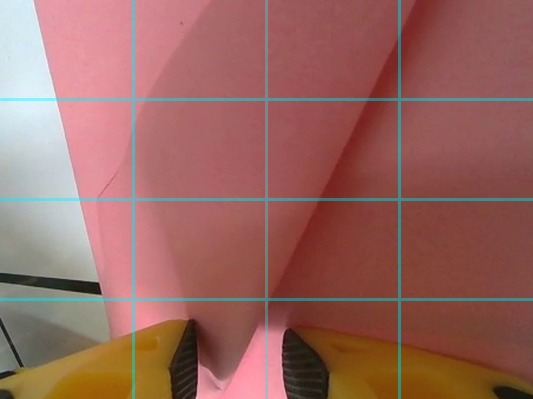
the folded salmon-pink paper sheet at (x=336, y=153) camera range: 7 centimetres
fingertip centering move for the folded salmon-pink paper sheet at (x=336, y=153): 1 centimetre to the right / 4 centimetres up
